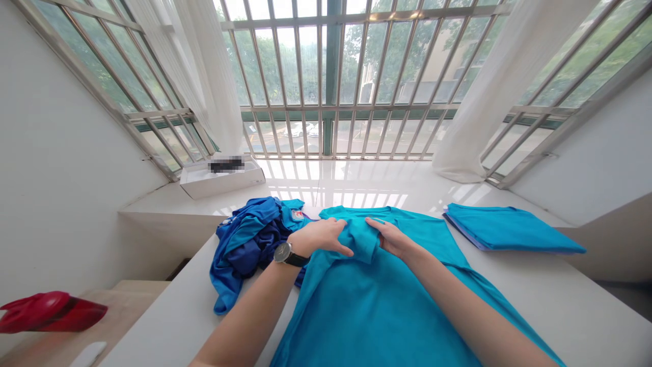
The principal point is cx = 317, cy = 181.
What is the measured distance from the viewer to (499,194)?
2.559 ft

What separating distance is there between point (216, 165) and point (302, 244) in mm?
914

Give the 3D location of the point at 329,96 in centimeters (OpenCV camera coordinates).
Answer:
(6.7, -65.2, 90.8)

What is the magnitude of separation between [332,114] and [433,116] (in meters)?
0.58

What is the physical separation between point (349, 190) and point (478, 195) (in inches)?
31.64

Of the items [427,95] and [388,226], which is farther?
[427,95]

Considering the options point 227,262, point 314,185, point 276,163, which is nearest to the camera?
point 227,262

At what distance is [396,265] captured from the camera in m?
0.36

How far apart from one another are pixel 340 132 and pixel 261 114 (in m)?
0.52

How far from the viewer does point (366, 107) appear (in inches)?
35.40

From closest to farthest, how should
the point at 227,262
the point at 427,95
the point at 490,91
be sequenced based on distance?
the point at 227,262
the point at 490,91
the point at 427,95

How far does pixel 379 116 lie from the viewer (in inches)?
36.24

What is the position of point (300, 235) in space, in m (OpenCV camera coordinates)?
(-0.031, 0.124, 0.282)

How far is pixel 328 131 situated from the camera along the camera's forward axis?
3.426 ft

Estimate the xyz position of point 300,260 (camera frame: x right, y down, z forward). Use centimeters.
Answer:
(-2.8, 16.8, 26.0)

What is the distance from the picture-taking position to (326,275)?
0.33m

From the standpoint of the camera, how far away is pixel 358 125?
3.265 ft

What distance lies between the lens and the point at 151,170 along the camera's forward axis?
81.4 centimetres

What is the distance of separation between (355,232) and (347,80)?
3.295 ft

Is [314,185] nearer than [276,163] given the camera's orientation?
No

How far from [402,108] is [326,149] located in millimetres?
527

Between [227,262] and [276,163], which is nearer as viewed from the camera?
[227,262]

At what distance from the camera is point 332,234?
0.31 metres
